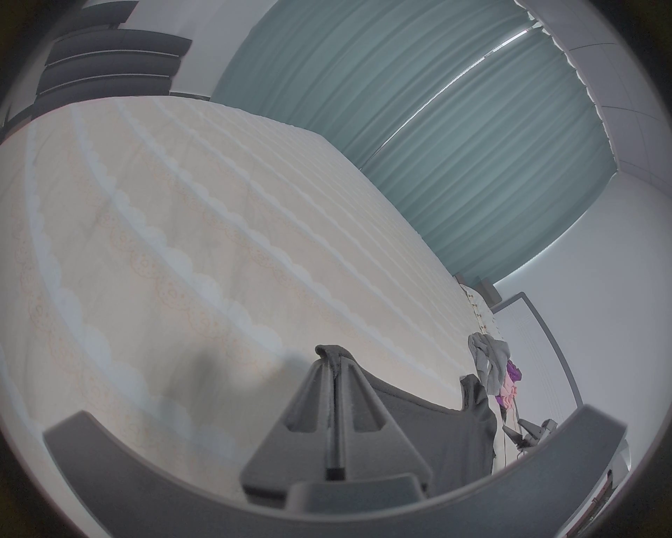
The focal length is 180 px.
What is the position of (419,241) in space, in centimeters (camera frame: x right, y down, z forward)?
(46.2, -15.0, 93.8)

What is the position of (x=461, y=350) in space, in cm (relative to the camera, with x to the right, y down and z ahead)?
(36.1, 23.2, 42.8)

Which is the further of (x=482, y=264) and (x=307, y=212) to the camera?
(x=482, y=264)

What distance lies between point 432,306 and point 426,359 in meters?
0.22

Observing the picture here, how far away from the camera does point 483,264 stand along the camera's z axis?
1.50 meters

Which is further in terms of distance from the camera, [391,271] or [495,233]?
[495,233]

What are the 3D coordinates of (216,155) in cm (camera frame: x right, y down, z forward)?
(-16.5, -15.8, 19.9)

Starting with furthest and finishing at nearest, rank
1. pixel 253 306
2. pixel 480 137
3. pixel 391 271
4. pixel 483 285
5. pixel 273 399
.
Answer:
pixel 483 285 > pixel 480 137 > pixel 391 271 > pixel 253 306 > pixel 273 399

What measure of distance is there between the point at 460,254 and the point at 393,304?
1.65 metres

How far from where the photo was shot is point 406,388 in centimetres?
19.6

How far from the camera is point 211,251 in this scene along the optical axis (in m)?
0.13

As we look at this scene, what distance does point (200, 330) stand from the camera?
9.7 cm

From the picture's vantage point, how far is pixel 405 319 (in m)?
0.29

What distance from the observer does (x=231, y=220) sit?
163 mm

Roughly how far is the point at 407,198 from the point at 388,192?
0.16 meters

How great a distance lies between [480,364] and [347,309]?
0.59m

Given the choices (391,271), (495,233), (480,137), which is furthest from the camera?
(495,233)

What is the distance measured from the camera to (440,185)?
4.109 ft

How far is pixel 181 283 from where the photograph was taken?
0.10 m

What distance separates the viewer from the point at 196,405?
0.231ft

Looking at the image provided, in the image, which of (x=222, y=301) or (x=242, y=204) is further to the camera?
(x=242, y=204)

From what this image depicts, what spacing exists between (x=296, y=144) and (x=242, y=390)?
2.022ft

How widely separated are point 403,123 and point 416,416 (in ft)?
5.34
